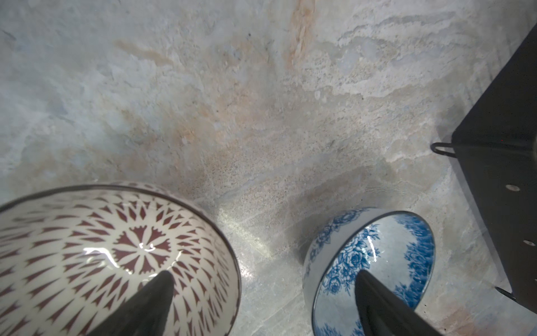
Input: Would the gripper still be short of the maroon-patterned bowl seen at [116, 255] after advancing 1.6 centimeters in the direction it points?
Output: Yep
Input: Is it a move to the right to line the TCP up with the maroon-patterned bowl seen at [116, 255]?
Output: Nope
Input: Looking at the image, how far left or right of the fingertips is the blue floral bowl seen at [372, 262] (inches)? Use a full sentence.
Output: The lateral shift required before the jaws line up with the blue floral bowl seen at [372, 262] is 4.3 inches right.
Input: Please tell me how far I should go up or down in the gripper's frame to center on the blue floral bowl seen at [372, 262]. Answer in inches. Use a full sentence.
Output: In gripper coordinates, the vertical correction needed to align with the blue floral bowl seen at [372, 262] is 2.8 inches down.
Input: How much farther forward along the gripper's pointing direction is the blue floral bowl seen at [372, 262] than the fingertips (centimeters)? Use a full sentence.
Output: To be level with the blue floral bowl seen at [372, 262], the gripper must still advance 6.8 centimeters.
